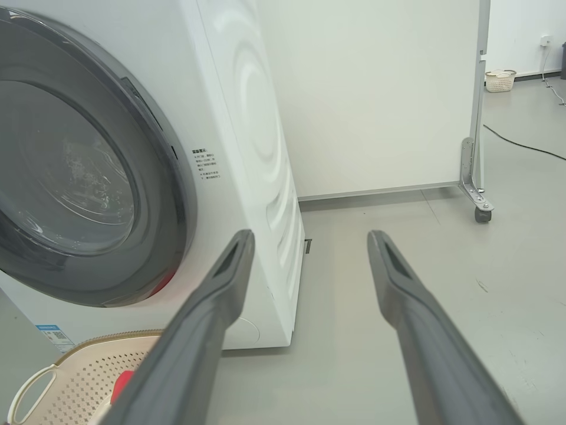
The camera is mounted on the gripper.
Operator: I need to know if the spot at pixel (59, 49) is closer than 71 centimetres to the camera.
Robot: Yes.
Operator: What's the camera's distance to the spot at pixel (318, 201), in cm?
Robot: 118.9 centimetres.
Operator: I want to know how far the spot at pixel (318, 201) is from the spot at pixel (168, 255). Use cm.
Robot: 83.3 centimetres.
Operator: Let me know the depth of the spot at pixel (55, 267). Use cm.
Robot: 49.5 centimetres.
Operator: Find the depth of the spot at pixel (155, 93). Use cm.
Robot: 36.5 centimetres.
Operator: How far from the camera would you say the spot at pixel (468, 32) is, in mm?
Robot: 690 millimetres.
